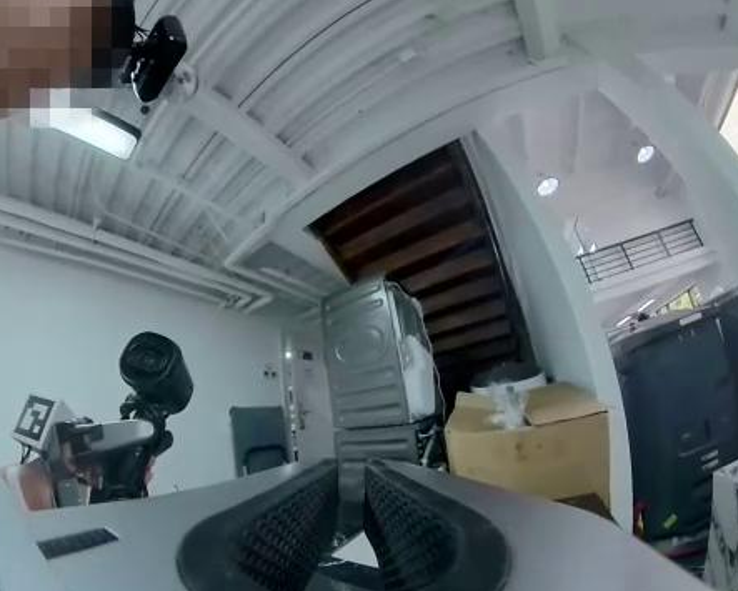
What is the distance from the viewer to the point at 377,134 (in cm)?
162.7

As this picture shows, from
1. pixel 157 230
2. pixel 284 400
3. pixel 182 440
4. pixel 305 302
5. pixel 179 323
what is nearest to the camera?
pixel 182 440

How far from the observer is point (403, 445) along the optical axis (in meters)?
1.095

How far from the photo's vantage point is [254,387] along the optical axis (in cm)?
253.8

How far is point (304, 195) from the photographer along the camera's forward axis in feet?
5.569

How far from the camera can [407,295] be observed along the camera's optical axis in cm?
167.3

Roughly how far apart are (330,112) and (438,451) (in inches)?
82.52

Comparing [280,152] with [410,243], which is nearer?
[280,152]

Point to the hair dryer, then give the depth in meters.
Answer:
[152, 370], 0.214 meters

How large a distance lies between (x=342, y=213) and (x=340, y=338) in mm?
1125

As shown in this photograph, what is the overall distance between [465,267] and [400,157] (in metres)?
1.073

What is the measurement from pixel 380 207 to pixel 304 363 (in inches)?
88.31

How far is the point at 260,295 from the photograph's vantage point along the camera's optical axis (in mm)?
2572

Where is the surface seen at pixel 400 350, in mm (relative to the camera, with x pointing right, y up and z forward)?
(170, -290, 1306)

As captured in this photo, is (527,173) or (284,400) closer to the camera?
(527,173)

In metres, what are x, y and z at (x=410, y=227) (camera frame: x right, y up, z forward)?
(0.335, 0.554, 2.018)

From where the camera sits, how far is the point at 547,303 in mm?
1303

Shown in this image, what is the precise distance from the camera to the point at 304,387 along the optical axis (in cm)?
305.1
